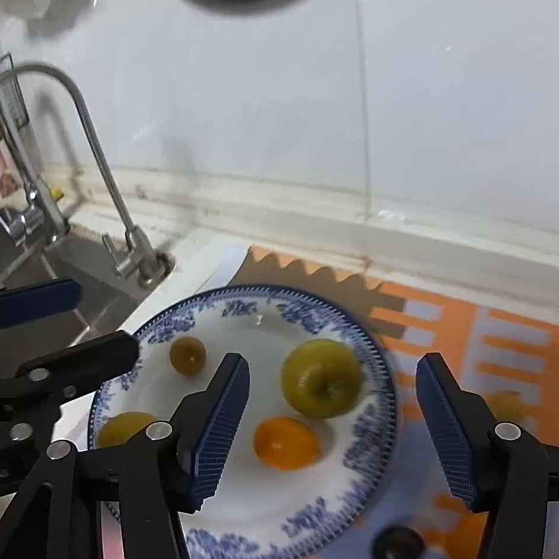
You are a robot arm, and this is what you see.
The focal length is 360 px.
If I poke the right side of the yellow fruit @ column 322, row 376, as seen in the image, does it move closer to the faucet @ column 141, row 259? yes
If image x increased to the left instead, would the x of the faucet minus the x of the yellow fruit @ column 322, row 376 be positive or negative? positive
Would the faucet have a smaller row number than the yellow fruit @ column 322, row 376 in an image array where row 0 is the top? yes
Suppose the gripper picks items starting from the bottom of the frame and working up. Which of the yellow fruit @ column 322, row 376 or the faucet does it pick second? the faucet
